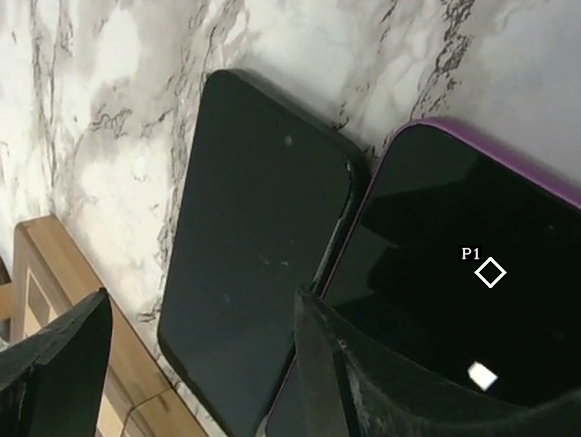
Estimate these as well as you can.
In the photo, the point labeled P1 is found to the right of the gripper.
